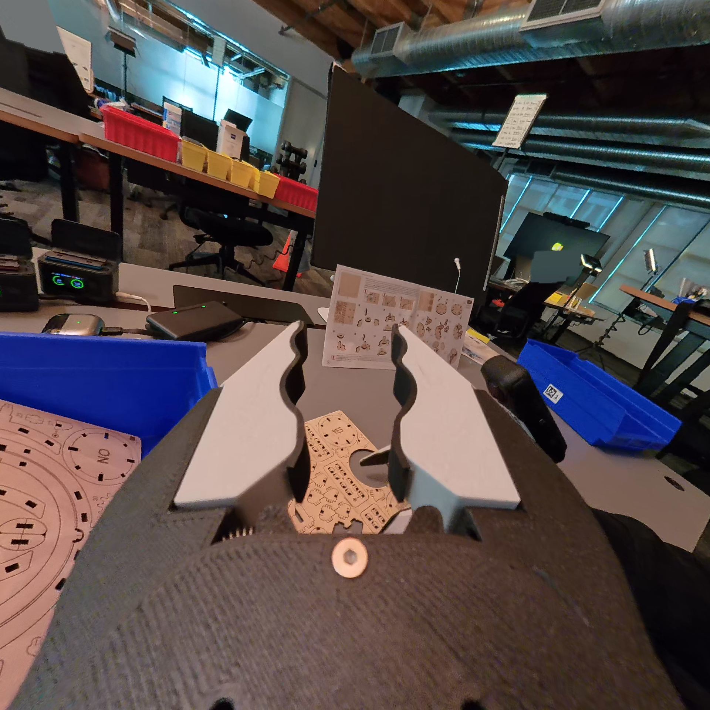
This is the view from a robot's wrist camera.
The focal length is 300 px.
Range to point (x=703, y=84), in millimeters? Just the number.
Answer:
3165
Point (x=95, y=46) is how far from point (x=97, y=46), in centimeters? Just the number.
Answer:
1.8
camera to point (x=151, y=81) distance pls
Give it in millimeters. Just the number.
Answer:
4982
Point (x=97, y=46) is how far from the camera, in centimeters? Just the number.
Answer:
455.1
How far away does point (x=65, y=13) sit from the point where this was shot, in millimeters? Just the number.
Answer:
4206
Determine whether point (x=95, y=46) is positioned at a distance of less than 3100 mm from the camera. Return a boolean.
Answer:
False
